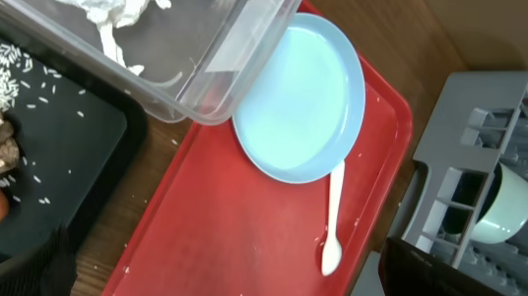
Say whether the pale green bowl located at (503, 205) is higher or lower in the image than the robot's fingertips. higher
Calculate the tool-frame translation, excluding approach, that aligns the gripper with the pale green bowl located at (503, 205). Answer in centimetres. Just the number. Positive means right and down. [33.1, 16.4]
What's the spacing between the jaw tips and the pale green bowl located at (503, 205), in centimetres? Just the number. 43.9
